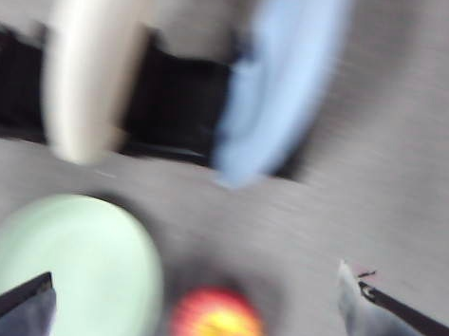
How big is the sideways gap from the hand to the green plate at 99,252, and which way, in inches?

4.1 inches to the left.

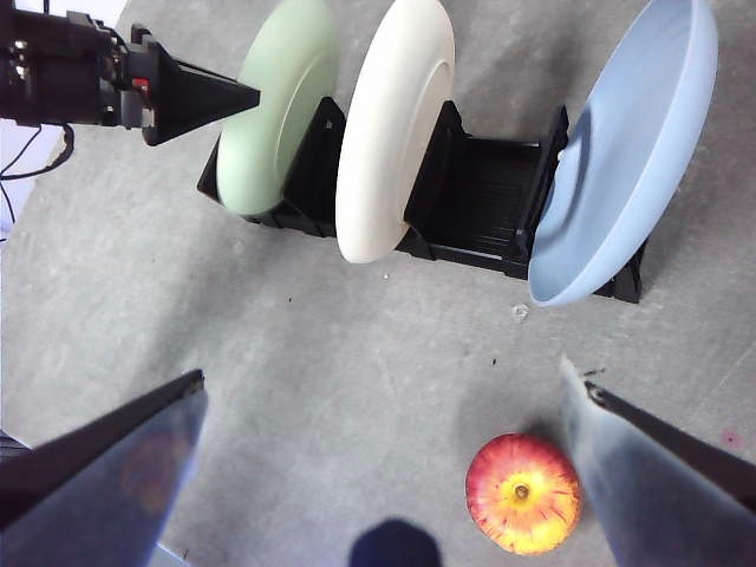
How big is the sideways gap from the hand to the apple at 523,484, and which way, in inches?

3.3 inches to the right.

